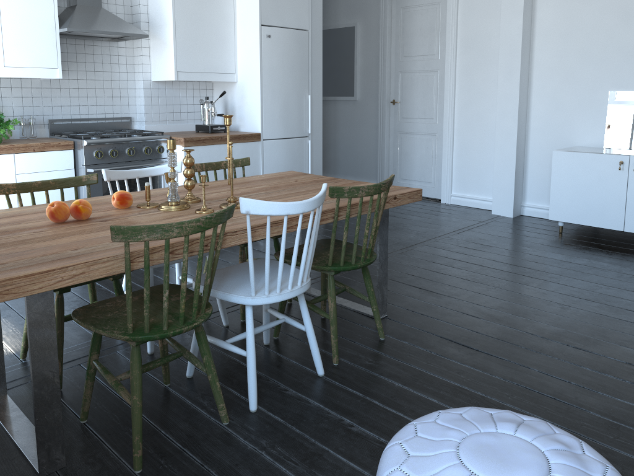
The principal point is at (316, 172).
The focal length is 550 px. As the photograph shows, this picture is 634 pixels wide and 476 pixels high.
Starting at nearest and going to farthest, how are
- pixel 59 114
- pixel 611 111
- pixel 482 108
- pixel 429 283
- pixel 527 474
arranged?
pixel 527 474 → pixel 429 283 → pixel 59 114 → pixel 611 111 → pixel 482 108

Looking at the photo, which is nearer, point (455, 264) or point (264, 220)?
point (264, 220)

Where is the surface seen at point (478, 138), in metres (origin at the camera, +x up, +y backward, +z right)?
(0.37, -5.81, 1.73)

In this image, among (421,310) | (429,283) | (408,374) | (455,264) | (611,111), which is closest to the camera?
(408,374)

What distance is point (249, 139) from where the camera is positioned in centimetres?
474

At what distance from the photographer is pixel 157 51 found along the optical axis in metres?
4.66

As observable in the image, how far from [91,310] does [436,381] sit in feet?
4.67

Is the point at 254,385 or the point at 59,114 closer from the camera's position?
the point at 254,385

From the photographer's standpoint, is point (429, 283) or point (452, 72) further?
point (452, 72)

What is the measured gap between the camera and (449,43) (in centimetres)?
591

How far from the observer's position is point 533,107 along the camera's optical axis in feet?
17.6

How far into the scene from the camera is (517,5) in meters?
5.18

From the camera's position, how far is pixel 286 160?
504cm

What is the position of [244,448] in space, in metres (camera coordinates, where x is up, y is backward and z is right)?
(-0.95, -1.88, -0.25)

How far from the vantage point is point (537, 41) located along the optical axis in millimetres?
5277

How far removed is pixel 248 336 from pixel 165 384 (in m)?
0.47

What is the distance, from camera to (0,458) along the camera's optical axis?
6.00ft

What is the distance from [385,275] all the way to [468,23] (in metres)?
3.72

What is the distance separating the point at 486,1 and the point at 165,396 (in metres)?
4.91

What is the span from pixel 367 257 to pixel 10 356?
1.73 metres

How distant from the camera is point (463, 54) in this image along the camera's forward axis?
5.84m

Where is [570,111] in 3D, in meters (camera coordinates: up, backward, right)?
(0.57, -5.13, 2.39)

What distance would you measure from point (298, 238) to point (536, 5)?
4259 mm
